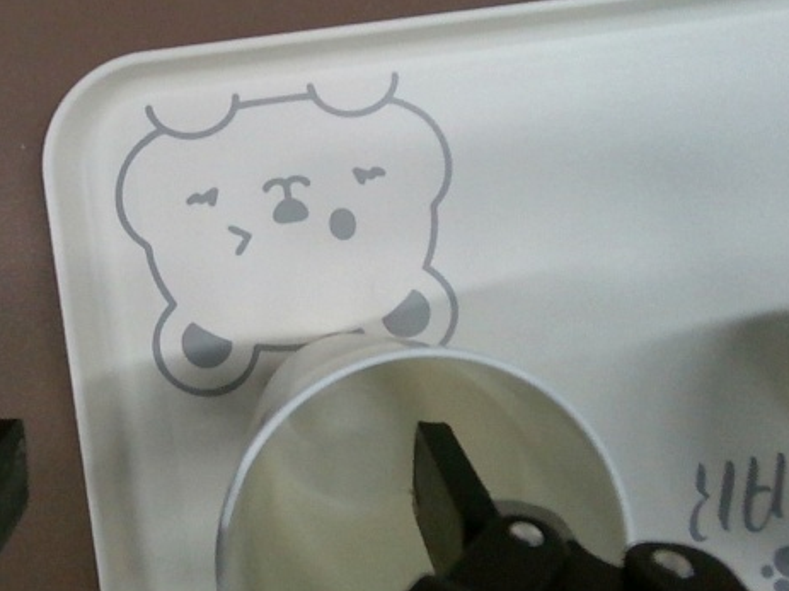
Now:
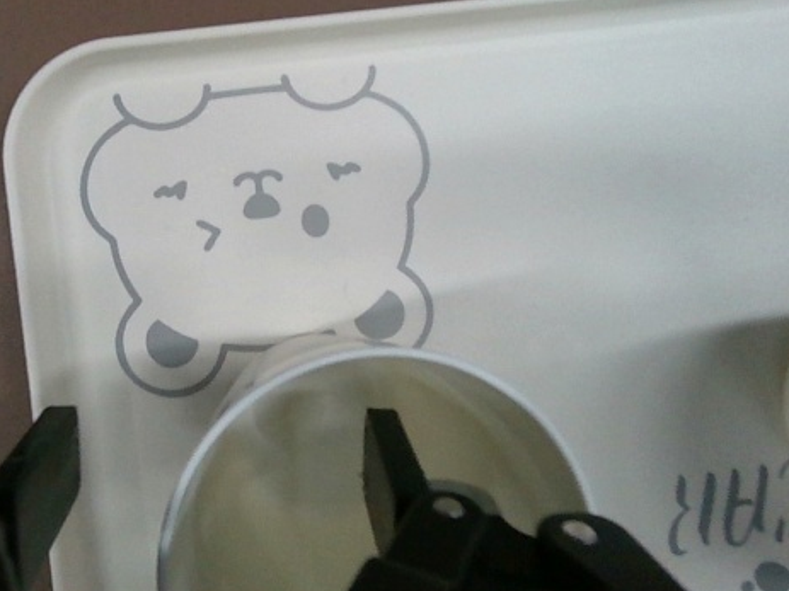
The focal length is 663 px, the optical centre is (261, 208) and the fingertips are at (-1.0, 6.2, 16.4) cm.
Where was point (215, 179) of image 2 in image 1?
[245, 186]
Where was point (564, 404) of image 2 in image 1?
[588, 396]
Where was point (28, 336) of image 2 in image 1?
[70, 342]
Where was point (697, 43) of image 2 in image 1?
[707, 44]
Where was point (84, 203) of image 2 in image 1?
[119, 211]
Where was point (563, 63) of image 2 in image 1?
[578, 67]
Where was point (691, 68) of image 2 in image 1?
[700, 69]
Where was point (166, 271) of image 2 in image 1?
[200, 276]
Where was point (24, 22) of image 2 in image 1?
[57, 38]
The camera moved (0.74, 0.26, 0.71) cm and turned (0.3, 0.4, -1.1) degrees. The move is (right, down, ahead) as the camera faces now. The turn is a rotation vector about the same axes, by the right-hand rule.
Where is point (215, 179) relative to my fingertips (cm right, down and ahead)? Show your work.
In image 1: (245, 186)
Lens distortion: small
Without the rotation = (245, 186) rotated by (-0.3, -0.4, 1.1) degrees = (241, 189)
Disparity in x = 241 - 215 = 26 px
Pixels from centre = 241 - 261 = -20 px
Depth = (focal length · move right - pixels from centre · move ahead) / disparity = (663 · 0.74 - (-20) · 0.71) / 26 = (490.62 - (-14.2)) / 26 = 504.82 / 26 = 19.4 cm
Right of the camera = (x - centre x) · depth / focal length = (215 - 261) · 19.4 / 663 = -1.3 cm
Down from the camera = (y - centre y) · depth / focal length = (179 - 208) · 19.4 / 663 = -0.8 cm
From the fingertips = (right, down, depth) - fingertips = (-1.3, -0.8, 19.4) - (-1.0, 6.2, 16.4) = (-0.3, -7.0, 3.0) cm
Between the fingers? no
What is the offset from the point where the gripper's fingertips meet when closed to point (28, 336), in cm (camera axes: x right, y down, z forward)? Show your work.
In image 1: (70, 342)
Lens distortion: small
Without the rotation = (70, 342) rotated by (-0.3, -0.4, 1.1) degrees = (62, 342)
Disparity in x = 62 - 28 = 34 px
Pixels from centre = 62 - 261 = -199 px
Depth = (focal length · move right - pixels from centre · move ahead) / disparity = (663 · 0.74 - (-199) · 0.71) / 34 = (490.62 - (-141.29)) / 34 = 631.91 / 34 = 18.6 cm
Right of the camera = (x - centre x) · depth / focal length = (28 - 261) · 18.6 / 663 = -6.5 cm
Down from the camera = (y - centre y) · depth / focal length = (336 - 208) · 18.6 / 663 = 3.6 cm
From the fingertips = (right, down, depth) - fingertips = (-6.5, 3.6, 18.6) - (-1.0, 6.2, 16.4) = (-5.5, -2.6, 2.2) cm
Between the fingers? no
